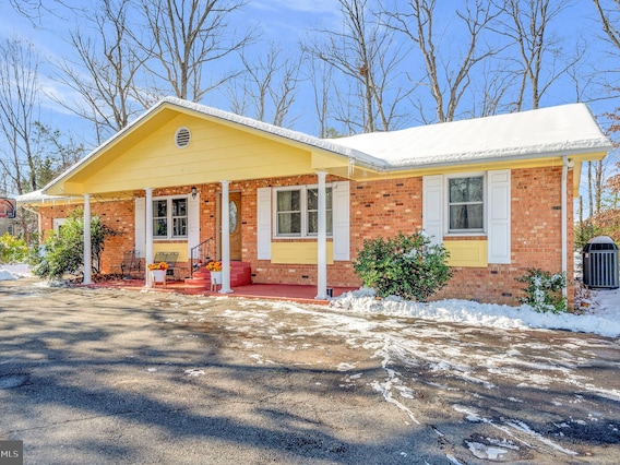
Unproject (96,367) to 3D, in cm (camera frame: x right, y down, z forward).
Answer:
(-234, 148, 459)

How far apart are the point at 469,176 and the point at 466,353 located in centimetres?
458

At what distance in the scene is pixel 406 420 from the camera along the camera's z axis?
10.8ft

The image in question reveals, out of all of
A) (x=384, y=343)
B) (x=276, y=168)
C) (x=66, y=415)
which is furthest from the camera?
(x=276, y=168)

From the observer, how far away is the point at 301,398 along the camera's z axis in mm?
3720

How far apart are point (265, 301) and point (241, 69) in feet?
62.4

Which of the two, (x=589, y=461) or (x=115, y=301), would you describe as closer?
(x=589, y=461)

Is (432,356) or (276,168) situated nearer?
(432,356)

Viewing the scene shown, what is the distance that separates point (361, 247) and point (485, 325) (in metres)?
3.57

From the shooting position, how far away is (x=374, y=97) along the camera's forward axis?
2285cm

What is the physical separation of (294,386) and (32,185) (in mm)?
26813

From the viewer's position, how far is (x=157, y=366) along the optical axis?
4.64m

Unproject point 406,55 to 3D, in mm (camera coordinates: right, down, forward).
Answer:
(5095, -9381, 22624)

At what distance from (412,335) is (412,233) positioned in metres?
3.53

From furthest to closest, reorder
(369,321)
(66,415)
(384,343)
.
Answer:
(369,321) > (384,343) > (66,415)

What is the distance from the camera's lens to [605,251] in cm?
855

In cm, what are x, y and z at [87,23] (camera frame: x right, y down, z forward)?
(-1153, -1084, 2166)

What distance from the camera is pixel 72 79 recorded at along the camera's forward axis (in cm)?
2210

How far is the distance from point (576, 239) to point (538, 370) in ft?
51.8

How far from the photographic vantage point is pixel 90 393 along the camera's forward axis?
12.5ft

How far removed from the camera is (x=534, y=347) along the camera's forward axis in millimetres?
5502

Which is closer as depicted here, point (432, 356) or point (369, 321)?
point (432, 356)

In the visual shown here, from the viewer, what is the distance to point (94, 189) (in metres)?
11.9
